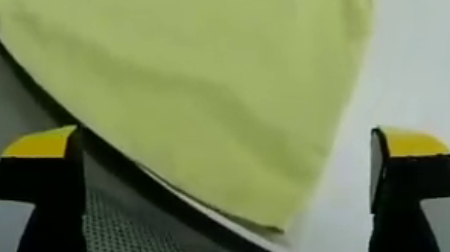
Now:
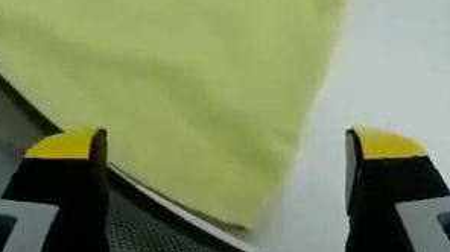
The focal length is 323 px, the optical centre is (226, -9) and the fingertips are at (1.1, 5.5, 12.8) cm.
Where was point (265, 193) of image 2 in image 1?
[296, 200]
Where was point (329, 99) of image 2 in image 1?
[354, 117]
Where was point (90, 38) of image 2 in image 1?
[130, 52]
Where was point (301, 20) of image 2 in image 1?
[329, 47]
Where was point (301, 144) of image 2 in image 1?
[330, 158]
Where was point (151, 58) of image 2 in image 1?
[190, 74]
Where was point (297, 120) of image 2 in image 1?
[326, 136]
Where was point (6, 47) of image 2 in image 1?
[43, 55]
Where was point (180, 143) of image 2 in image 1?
[217, 152]
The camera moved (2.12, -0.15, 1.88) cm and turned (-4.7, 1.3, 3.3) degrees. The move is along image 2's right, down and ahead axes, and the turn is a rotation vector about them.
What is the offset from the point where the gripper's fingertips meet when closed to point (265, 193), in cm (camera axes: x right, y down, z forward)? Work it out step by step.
Match in image 1: (296, 200)
Lens distortion: too large to triangulate
Estimated depth ≈ 13.6 cm
Right of the camera ≈ 1.9 cm
Down from the camera ≈ 10.0 cm
Offset = (right, down, depth) - fingertips = (1.9, 10.0, 13.6) - (1.1, 5.5, 12.8) = (0.8, 4.5, 0.8) cm
Between the fingers? no
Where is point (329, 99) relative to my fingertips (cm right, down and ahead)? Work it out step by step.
Match in image 1: (354, 117)
Lens distortion: too large to triangulate
Estimated depth ≈ 16.5 cm
Right of the camera ≈ 5.7 cm
Down from the camera ≈ 6.0 cm
Offset = (right, down, depth) - fingertips = (5.7, 6.0, 16.5) - (1.1, 5.5, 12.8) = (4.6, 0.5, 3.7) cm
Between the fingers? no
